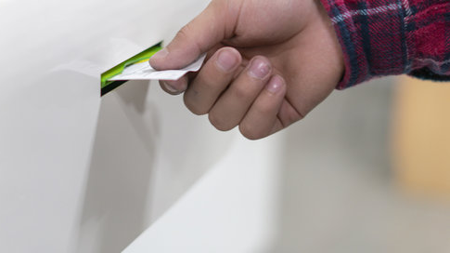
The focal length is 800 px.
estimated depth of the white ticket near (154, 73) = 20.4 inches
